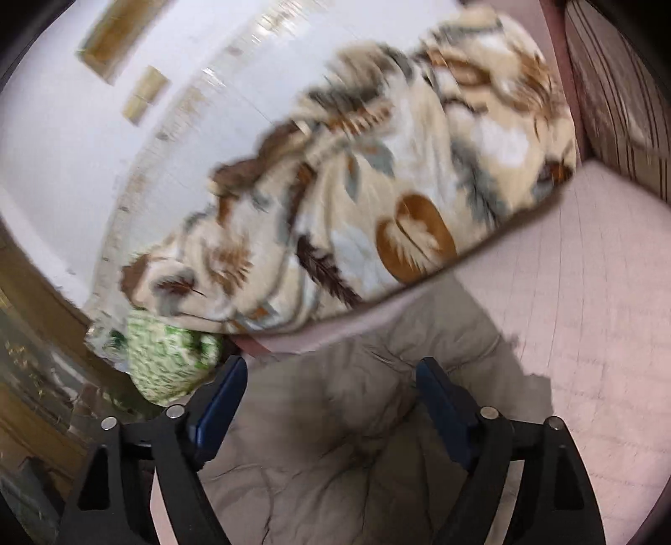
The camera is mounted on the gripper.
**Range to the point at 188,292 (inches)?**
Approximately 18.1 inches

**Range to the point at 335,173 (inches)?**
Approximately 14.2 inches

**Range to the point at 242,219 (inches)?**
Approximately 18.1 inches

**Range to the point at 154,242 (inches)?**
Approximately 28.2 inches

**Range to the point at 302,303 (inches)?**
Approximately 16.6 inches

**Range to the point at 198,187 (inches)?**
Approximately 24.0 inches

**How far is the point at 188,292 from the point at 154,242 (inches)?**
Approximately 17.1 inches

